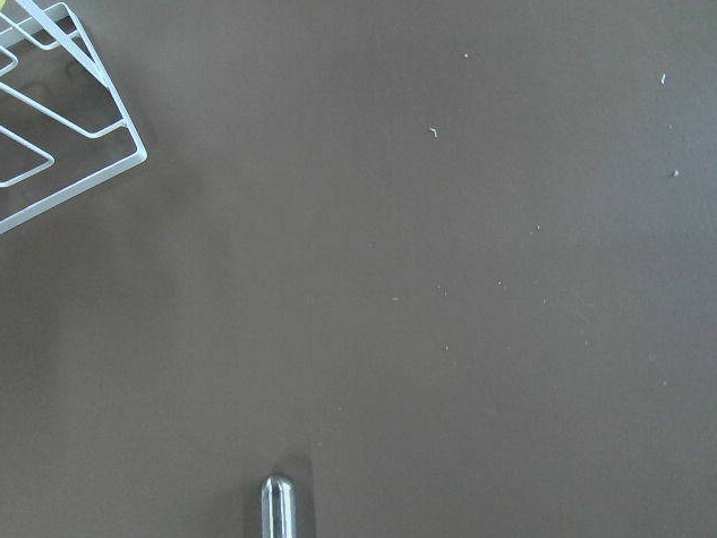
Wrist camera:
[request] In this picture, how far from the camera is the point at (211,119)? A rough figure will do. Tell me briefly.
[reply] I'd say 39 cm.
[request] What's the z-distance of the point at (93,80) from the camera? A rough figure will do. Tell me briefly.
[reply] 39 cm, roughly.
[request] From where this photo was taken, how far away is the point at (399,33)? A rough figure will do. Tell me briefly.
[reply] 40 cm.
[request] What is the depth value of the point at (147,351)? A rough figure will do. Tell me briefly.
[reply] About 37 cm.
